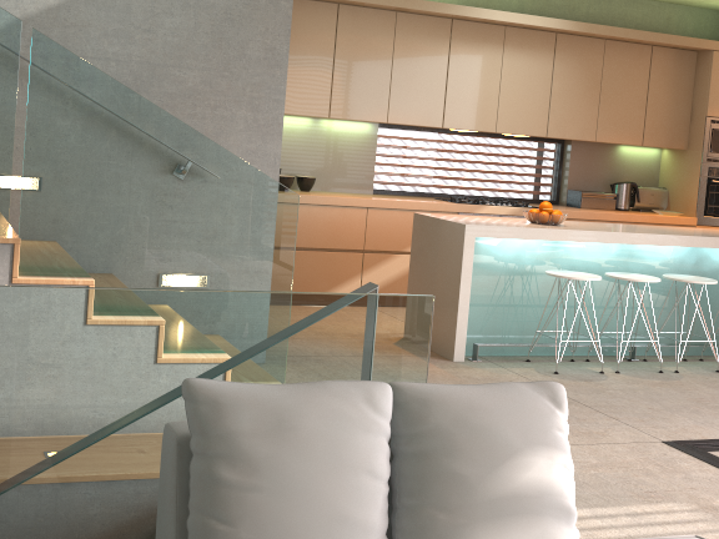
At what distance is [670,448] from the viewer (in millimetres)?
5528

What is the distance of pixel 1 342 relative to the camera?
279 cm

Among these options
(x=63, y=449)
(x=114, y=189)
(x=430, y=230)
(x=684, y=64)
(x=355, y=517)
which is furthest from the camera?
(x=684, y=64)

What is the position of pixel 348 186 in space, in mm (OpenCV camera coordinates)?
(-92, -730, 9636)

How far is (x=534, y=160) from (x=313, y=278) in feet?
9.08

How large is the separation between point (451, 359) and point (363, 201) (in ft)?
7.17

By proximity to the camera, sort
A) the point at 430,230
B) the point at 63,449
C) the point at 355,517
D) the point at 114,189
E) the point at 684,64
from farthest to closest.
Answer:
the point at 684,64, the point at 430,230, the point at 114,189, the point at 63,449, the point at 355,517

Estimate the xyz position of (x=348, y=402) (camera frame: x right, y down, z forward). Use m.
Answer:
(-0.02, 0.29, 2.45)

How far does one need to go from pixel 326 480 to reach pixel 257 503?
0.51 ft

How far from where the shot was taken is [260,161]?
6.54 meters

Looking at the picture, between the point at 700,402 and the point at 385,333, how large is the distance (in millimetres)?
4015

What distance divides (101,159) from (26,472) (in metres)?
2.29

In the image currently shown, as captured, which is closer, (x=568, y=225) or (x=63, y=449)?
(x=63, y=449)

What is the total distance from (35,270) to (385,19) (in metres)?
5.01

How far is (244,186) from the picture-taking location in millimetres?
5152

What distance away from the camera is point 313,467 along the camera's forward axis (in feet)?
7.77

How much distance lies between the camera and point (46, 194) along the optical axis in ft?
15.8

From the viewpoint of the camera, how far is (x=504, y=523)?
2.52 meters

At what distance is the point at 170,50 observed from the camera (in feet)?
20.5

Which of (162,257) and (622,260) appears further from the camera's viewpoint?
(622,260)

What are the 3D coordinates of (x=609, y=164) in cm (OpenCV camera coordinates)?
(243, -102, 1062)

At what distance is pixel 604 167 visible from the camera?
10598 millimetres
